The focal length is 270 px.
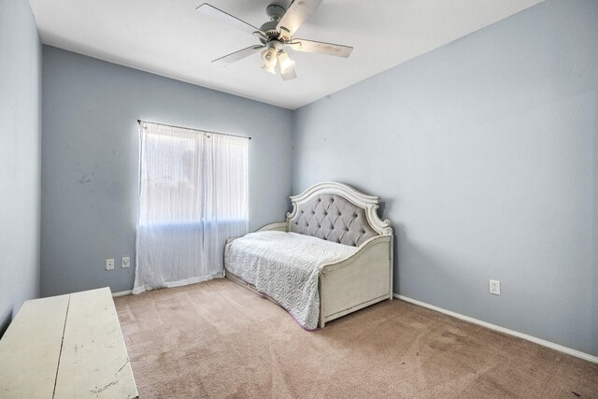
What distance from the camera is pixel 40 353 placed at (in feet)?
3.50

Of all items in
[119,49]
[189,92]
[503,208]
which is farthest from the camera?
[189,92]

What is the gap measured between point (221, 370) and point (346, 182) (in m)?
2.49

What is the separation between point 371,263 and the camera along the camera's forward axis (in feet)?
8.67

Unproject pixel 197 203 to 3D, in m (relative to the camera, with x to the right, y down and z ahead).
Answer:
(-1.28, 0.05, 3.40)

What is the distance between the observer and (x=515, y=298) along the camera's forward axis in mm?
2113

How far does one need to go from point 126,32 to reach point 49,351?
8.05 feet

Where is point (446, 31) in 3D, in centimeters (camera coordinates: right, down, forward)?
(126, -144, 232)

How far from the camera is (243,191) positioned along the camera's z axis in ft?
12.6

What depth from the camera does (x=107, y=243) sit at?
2.86 meters

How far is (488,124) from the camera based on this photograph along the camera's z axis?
2268mm

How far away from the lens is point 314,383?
1585mm

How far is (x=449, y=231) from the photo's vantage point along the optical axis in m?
2.52

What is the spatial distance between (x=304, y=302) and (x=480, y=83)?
95.0 inches

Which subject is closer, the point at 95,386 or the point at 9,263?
the point at 95,386

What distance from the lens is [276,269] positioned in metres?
2.67

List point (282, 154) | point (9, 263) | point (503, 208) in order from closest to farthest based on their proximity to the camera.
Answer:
1. point (9, 263)
2. point (503, 208)
3. point (282, 154)

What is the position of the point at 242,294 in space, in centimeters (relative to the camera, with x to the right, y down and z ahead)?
(-63, 106, 300)

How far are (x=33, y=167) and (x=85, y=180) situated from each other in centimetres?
56

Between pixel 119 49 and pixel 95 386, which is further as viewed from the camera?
pixel 119 49

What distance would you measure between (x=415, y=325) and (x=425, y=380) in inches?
28.5

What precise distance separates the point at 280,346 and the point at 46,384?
4.52ft

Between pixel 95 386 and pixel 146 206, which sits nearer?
pixel 95 386
